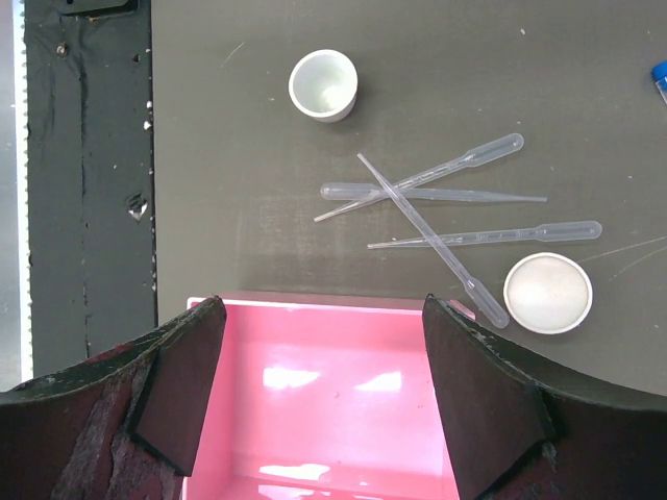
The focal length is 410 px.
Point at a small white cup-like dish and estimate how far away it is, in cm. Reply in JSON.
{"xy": [323, 78], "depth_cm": 28.6}
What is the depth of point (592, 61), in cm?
27.4
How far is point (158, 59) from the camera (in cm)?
33.1
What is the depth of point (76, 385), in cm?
7.2
